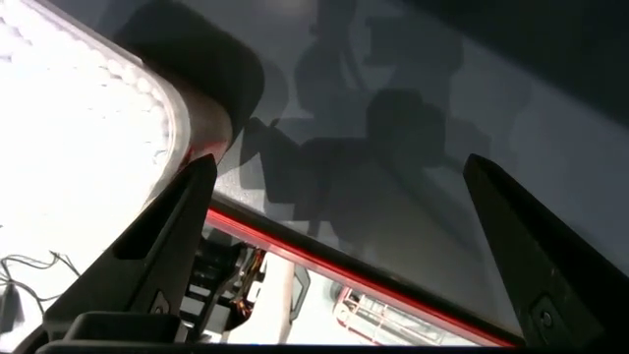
**Which one is closer to the lens, the point at (491, 171) or the point at (200, 299), in this image?
A: the point at (491, 171) B: the point at (200, 299)**
A

**how about the point at (517, 50), is it farther than 26 centimeters from the camera
A: Yes B: No**
B

**Is the distance from the camera to the point at (580, 89) greater than the distance to the point at (319, 290)?
A: Yes B: No**
B

**Find the depth of the point at (394, 199).
A: 12.3 centimeters B: 20.2 centimeters C: 4.6 centimeters D: 7.6 centimeters**
B

**the depth at the point at (102, 29)?
A: 34.7 centimeters B: 17.2 centimeters C: 24.5 centimeters**
B

**Between the point at (517, 50) and the point at (319, 290), how far is it?
A: 68.2 centimeters B: 106.0 centimeters C: 43.9 centimeters D: 28.2 centimeters**
B

